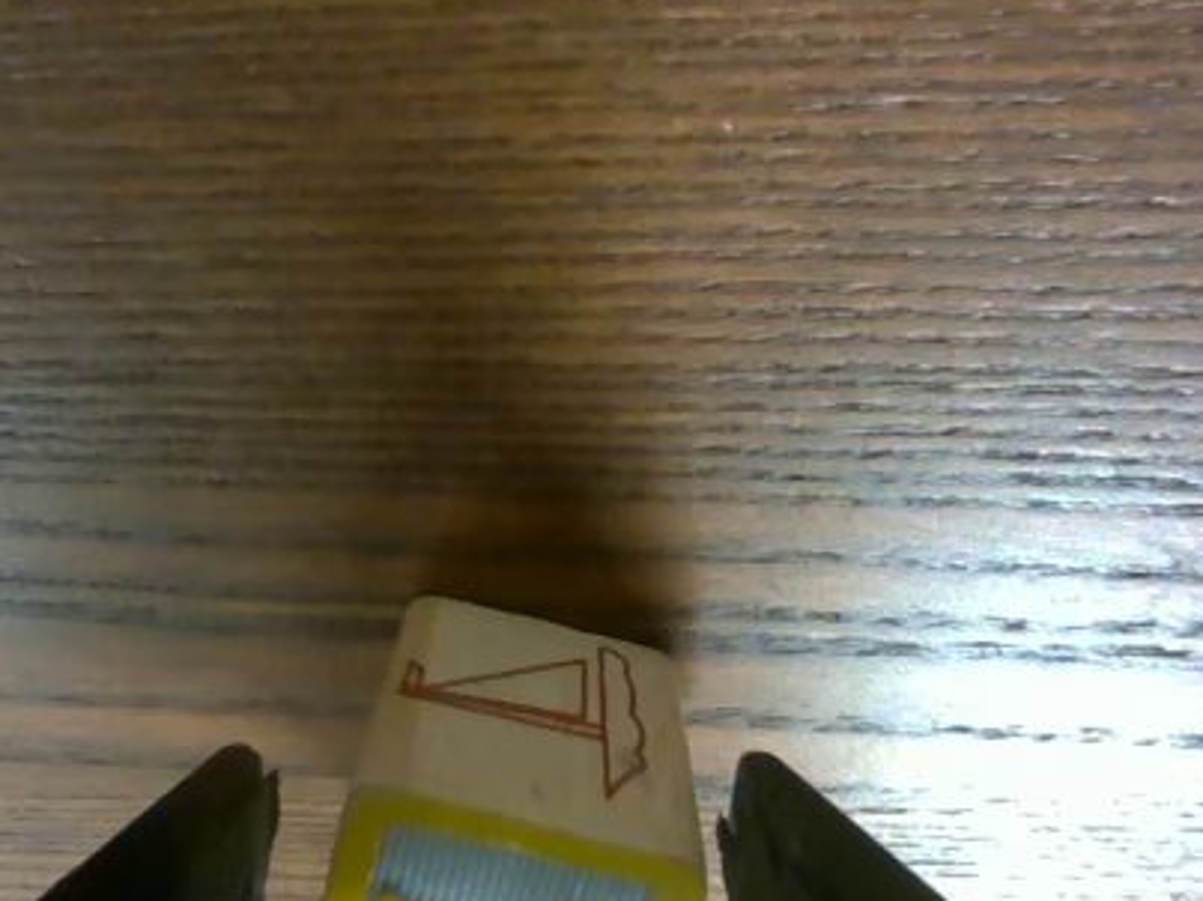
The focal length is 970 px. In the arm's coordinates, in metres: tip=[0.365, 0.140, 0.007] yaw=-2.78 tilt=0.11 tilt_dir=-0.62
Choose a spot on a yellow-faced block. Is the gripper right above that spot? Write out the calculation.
Yellow-faced block: at (517, 869)
Spot straight below the gripper: (490, 799)
Gap right in the image ≈ 0.003 m
Gap up in the image ≈ 0.005 m (measured in the arm's xy plane; from this camera angle, the point appears below the landing spot)
Image right, in the arm's axes = (cos(yaw), sin(yaw)) = (cos(-2.78), sin(-2.78)) = (-0.935, -0.354)
Image up, in the arm's axes = (-sin(yaw), cos(yaw)) = (0.354, -0.935)
Move = gap right * image right + gap up * image up = 0.003 * (-0.935, -0.354) + 0.005 * (0.354, -0.935) = (-0.001, -0.006) m
New position = tip + move = (0.365, 0.140) + (-0.001, -0.006) = (0.364, 0.134) m
Length of the move = sqrt((-0.001)^2 + (-0.006)^2) = 0.006 m
Lined up (within 0.02 m)? 0.006 < 0.02, so yes
